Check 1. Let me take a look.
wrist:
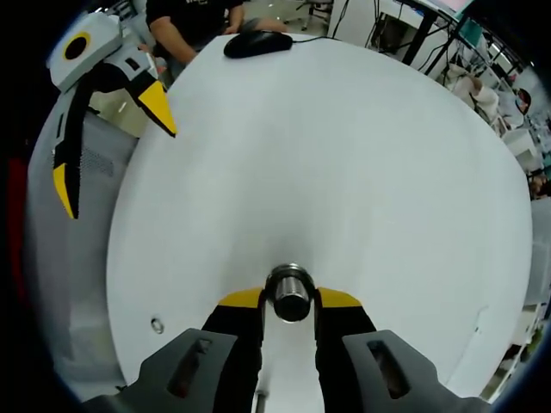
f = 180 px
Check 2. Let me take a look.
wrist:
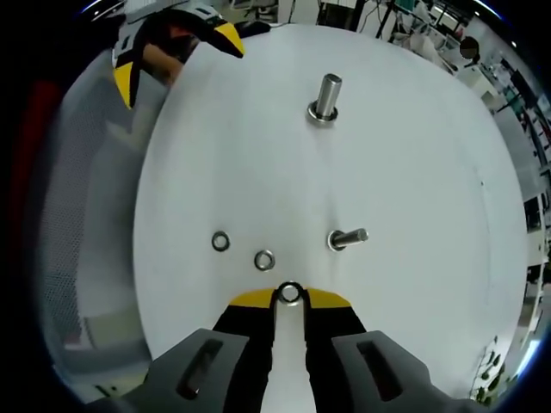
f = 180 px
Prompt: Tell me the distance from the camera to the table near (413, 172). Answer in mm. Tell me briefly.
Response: Maybe 187 millimetres.

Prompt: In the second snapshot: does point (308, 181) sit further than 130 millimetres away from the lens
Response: yes

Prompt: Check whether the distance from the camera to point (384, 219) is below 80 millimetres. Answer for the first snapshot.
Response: no

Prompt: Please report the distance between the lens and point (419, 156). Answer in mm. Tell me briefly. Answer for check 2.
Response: Depth: 194 millimetres.

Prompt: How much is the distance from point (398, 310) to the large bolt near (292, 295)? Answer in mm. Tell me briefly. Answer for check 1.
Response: That's roughly 137 millimetres.

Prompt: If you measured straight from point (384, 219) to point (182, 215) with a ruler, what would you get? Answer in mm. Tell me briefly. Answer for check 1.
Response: Close to 196 millimetres.

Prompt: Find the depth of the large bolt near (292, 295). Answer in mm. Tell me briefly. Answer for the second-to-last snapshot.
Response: Maybe 86 millimetres.

